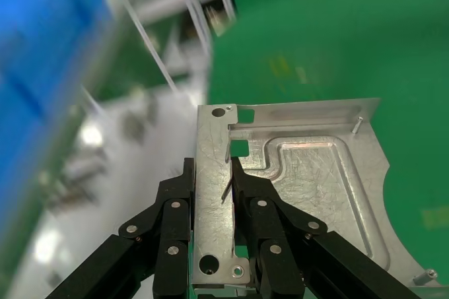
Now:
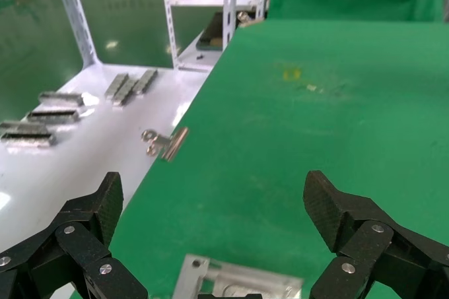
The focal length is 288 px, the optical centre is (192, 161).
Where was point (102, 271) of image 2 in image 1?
on the gripper
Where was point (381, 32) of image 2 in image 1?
out of view
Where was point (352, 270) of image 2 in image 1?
on the gripper
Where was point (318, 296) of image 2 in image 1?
on the gripper
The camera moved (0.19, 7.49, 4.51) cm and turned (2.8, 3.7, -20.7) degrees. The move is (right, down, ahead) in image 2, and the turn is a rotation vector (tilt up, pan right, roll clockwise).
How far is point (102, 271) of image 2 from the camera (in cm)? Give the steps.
Same point in image 1: it moves with the camera, so can't triangulate
Estimated depth ≈ 8.7 cm
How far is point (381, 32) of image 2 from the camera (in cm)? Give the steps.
Same point in image 1: out of view, so can't triangulate
Estimated depth ≈ 64.7 cm
